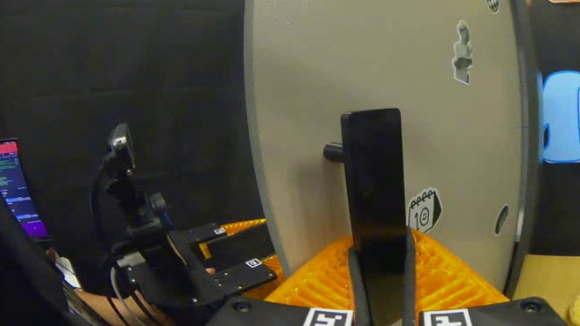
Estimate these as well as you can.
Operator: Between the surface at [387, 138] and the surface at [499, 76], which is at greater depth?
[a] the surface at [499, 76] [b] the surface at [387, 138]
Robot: a
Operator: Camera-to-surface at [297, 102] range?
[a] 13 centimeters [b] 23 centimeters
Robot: a
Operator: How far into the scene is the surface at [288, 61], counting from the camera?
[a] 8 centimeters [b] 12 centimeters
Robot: b
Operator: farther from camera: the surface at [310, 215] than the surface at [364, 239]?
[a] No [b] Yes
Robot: b
